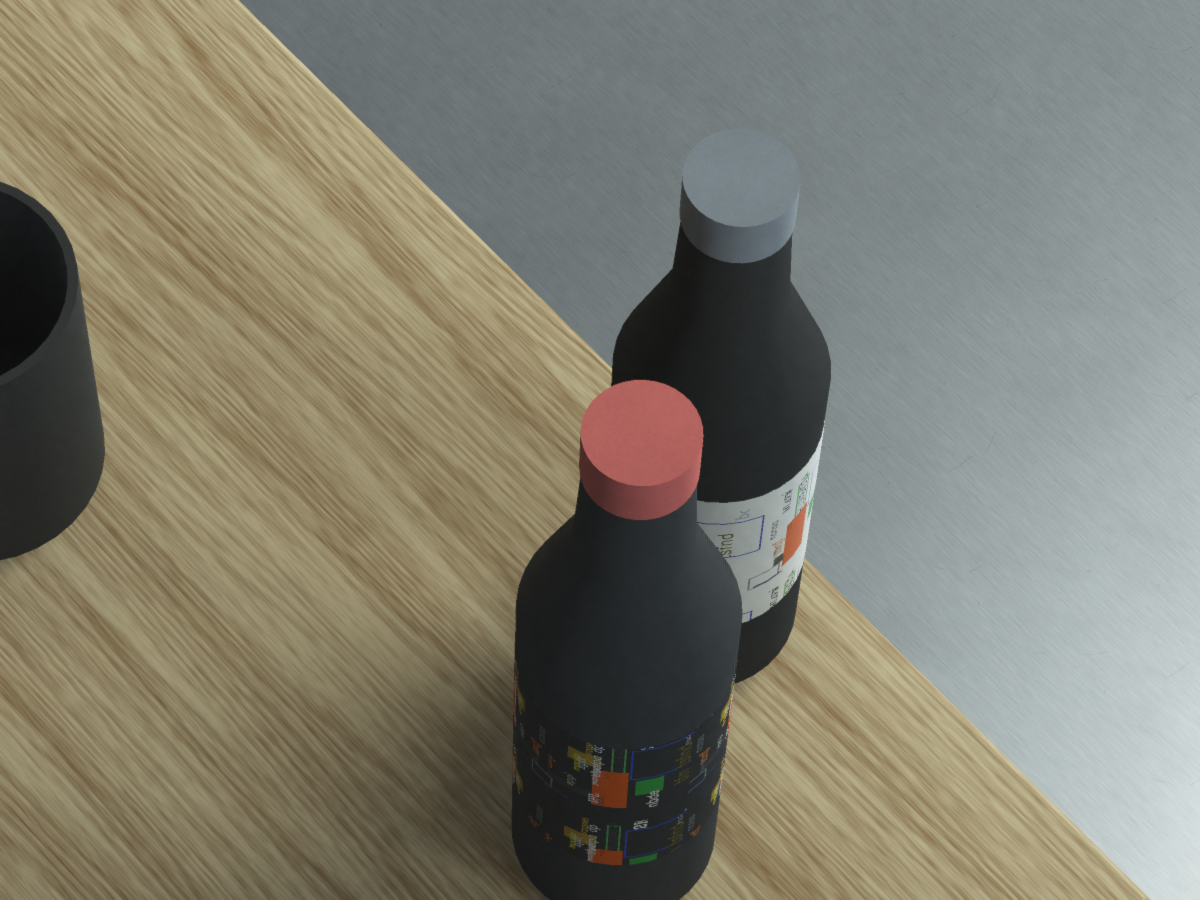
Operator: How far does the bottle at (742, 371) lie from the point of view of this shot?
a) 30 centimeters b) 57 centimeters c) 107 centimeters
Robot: c)
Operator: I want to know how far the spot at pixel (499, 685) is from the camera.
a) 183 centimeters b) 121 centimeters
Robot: b)
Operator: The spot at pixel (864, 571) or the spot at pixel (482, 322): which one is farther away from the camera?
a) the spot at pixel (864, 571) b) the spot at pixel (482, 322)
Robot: a)
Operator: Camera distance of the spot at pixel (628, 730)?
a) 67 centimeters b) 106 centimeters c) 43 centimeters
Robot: b)
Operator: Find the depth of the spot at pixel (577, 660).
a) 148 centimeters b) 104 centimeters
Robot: b)
